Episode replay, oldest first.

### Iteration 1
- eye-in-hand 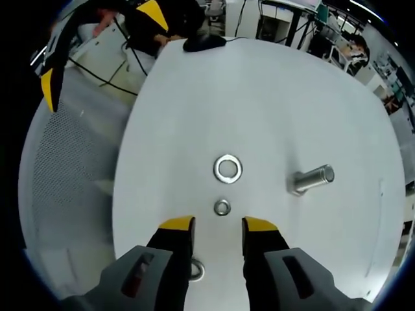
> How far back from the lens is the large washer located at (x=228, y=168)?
0.163 m
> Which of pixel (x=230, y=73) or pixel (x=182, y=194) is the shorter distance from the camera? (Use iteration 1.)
pixel (x=182, y=194)
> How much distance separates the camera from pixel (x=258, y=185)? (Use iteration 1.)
0.156 m

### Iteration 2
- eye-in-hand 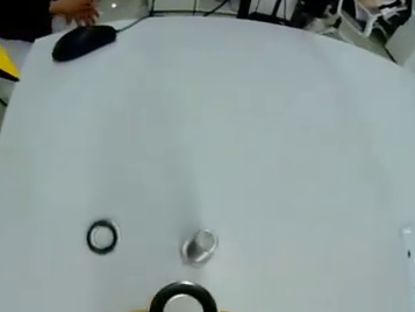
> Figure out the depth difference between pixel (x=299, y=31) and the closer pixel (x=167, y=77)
0.138 m
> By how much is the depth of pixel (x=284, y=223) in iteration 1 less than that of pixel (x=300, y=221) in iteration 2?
0.119 m
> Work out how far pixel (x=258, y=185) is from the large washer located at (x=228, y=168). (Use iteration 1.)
0.042 m
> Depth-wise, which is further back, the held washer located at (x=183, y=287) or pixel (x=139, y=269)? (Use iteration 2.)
pixel (x=139, y=269)
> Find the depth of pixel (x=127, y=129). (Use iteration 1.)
0.187 m
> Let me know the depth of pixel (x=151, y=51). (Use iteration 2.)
0.356 m
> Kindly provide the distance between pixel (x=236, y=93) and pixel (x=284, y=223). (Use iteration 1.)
0.200 m
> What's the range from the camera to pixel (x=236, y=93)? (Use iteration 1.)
0.202 m
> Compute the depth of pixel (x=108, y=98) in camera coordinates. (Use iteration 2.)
0.300 m
